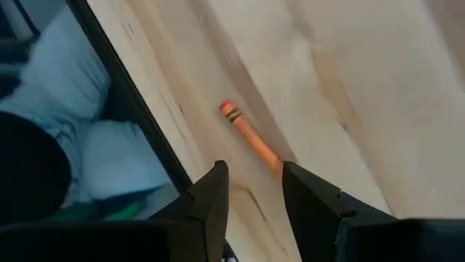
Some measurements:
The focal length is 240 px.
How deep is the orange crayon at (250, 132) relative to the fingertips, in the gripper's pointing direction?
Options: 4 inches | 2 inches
2 inches
